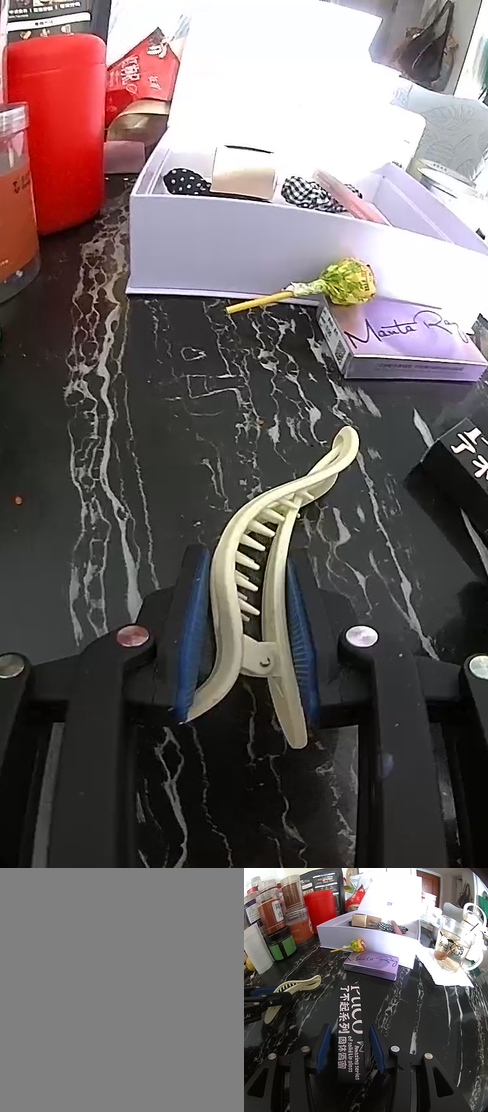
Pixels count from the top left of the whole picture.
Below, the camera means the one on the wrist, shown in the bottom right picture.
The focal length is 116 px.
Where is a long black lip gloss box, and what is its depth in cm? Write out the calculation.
Pixel: (350, 1018)
Edge pixels: (337, 1032), (363, 1032)
Size in the image = 363 − 337 = 26 px
True size ≈ 2.5 cm
Depth = focal length × true size ÷ size in the image = 116 × 2.5 ÷ 26 = 11.2 cm
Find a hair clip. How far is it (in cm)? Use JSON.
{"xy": [304, 983], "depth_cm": 16.3}
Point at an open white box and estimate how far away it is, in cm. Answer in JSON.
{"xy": [362, 937], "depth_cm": 19.7}
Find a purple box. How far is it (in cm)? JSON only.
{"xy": [371, 964], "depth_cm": 17.9}
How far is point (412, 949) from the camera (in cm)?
16.3
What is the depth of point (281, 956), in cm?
24.6
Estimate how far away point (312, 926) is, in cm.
31.0
